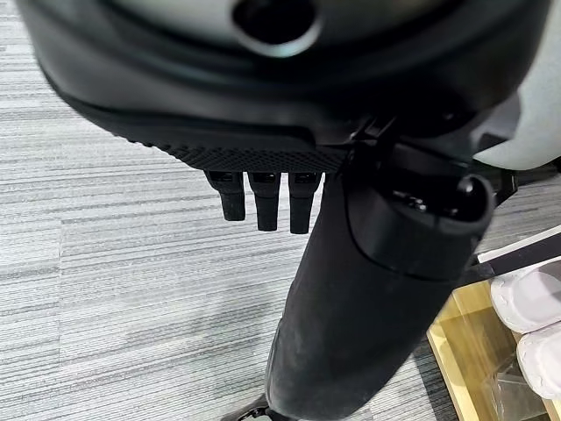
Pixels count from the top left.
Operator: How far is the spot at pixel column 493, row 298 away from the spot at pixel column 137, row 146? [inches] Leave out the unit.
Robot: 30
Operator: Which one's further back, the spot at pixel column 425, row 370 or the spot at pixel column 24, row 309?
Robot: spot at pixel column 425, row 370
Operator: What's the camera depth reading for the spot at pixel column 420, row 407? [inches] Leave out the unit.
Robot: 21
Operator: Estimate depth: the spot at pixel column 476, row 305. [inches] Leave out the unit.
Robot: 21
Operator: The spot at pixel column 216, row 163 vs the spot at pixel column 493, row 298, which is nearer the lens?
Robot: spot at pixel column 216, row 163
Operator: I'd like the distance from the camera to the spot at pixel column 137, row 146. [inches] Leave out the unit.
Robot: 25
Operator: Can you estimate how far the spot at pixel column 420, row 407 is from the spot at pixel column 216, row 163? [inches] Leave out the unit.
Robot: 26
